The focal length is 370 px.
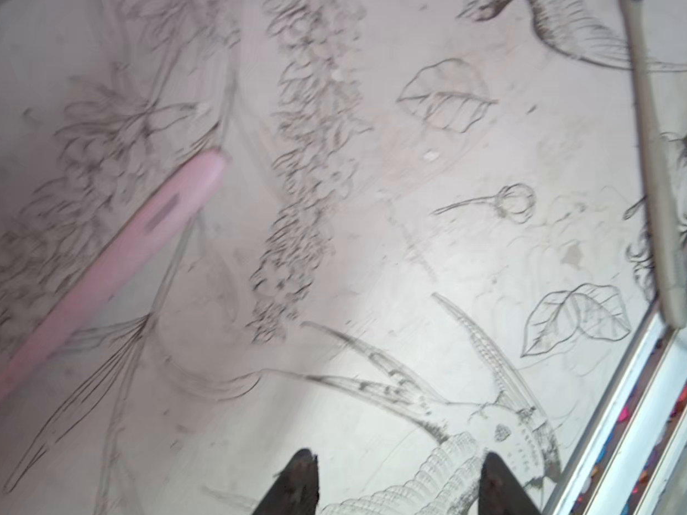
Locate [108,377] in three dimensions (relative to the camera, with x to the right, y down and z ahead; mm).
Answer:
(-95, 46, 170)

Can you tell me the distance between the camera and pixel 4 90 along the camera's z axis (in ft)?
0.548

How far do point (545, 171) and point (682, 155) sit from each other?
3.50 inches

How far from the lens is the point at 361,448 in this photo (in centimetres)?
17.6

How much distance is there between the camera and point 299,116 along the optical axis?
0.173m

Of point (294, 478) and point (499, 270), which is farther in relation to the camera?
point (499, 270)

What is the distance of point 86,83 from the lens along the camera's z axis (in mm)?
169

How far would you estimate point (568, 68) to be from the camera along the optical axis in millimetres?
181

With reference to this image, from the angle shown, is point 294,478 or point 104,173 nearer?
point 294,478

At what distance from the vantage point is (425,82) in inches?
6.95

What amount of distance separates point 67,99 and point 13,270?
0.219ft

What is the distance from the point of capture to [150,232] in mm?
170

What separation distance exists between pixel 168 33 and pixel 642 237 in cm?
25.1

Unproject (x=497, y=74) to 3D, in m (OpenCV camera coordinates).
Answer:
(0.078, -0.087, 0.179)

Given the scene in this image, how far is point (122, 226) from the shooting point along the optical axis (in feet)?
0.557

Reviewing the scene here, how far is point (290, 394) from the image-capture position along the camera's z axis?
0.174m

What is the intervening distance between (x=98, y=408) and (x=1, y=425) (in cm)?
3.4

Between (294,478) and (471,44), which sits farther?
(471,44)

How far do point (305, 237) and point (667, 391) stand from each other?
0.711 ft

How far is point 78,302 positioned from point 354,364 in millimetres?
115

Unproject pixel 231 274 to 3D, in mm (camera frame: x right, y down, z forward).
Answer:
(-47, 7, 172)
